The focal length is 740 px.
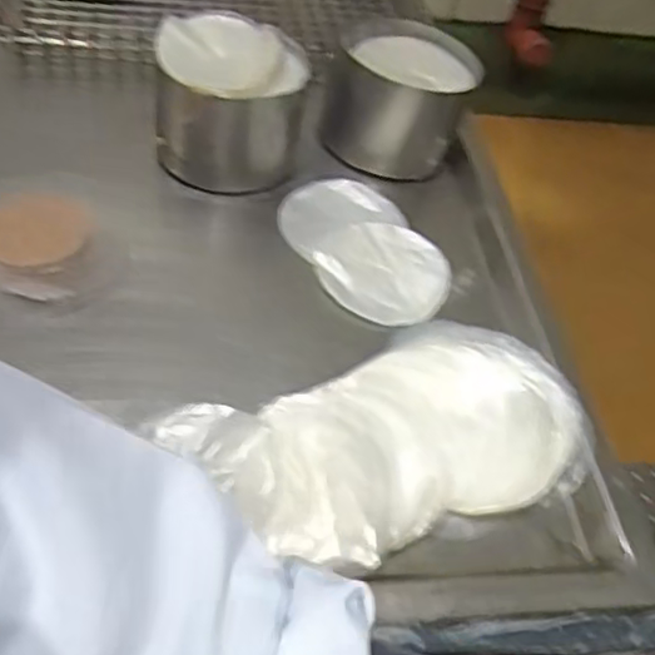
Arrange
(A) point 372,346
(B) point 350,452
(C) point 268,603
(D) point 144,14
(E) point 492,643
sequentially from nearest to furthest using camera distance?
(C) point 268,603 → (E) point 492,643 → (B) point 350,452 → (A) point 372,346 → (D) point 144,14

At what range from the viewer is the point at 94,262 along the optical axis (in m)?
0.636

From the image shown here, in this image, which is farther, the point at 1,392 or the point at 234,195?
the point at 234,195

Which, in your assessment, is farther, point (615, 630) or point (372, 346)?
point (372, 346)

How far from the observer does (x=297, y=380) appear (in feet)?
1.930

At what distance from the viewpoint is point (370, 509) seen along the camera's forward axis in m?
0.505

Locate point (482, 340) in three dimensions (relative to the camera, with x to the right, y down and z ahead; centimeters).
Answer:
(13.0, 1.0, 62.9)

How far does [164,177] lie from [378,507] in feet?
1.286

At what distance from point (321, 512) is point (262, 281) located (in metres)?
0.232

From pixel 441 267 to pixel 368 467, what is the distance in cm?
24.8

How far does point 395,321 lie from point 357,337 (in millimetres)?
43

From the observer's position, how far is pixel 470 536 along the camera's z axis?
0.538 m

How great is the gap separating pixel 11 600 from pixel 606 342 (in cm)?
184.1

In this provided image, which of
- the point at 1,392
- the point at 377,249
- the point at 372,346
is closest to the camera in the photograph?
the point at 1,392

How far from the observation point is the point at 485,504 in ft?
1.761

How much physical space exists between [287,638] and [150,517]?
7.2cm

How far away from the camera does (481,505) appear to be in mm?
536

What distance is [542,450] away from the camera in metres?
0.555

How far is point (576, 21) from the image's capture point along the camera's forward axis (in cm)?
258.3

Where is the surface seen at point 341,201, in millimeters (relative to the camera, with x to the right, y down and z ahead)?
(13, -125, 733)

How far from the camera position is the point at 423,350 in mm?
578

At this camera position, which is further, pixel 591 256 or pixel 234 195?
pixel 591 256

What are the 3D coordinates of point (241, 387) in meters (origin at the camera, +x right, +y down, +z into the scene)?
(-0.068, 0.047, 0.580)
